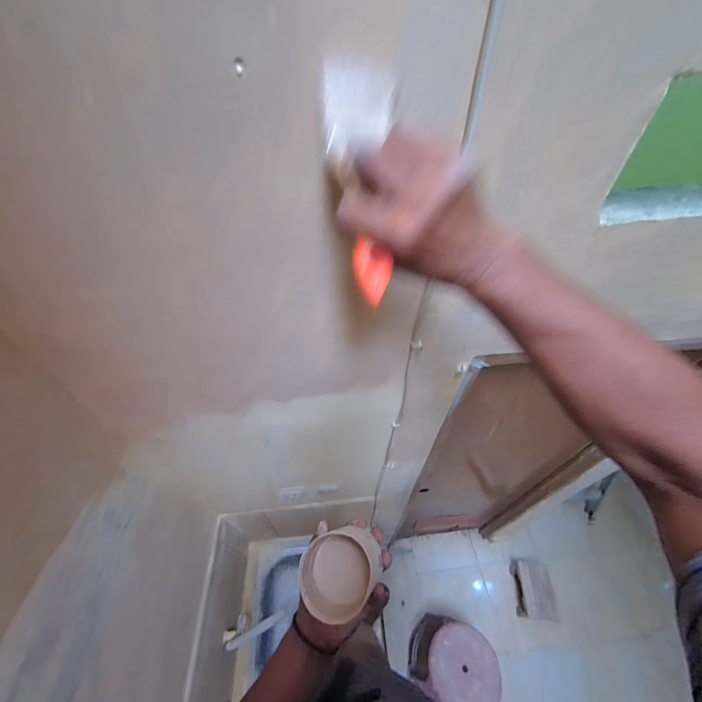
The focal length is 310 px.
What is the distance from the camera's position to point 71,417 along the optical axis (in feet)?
1.68

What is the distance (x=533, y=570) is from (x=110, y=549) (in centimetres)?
215.6

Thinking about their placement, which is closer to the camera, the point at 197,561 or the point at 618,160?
the point at 618,160

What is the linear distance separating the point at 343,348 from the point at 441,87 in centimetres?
34.6

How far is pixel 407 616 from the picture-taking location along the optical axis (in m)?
1.79

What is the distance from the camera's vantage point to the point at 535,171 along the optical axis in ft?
1.12

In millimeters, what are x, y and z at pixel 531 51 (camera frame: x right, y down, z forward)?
(157, -260, 267)

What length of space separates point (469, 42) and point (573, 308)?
23.6 centimetres

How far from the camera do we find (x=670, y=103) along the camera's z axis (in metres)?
0.64

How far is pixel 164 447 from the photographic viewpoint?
0.73m

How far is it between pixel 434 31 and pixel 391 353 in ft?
1.27

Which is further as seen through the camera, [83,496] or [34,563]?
[83,496]

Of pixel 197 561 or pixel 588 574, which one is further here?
pixel 588 574

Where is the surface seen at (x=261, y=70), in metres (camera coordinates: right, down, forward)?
(-0.074, -0.232, 0.255)

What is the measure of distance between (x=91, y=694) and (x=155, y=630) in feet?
0.62

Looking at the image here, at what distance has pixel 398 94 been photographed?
27.3 cm

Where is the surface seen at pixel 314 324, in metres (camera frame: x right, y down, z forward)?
(-0.055, -0.040, 0.464)

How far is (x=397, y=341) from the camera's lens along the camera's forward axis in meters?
0.52

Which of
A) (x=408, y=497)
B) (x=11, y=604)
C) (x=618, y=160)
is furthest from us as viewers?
(x=408, y=497)

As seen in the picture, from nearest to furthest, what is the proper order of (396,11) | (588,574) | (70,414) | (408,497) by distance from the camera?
(396,11) → (70,414) → (408,497) → (588,574)

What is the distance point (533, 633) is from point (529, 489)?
2.397 feet

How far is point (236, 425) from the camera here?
639 millimetres

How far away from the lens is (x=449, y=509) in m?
2.02
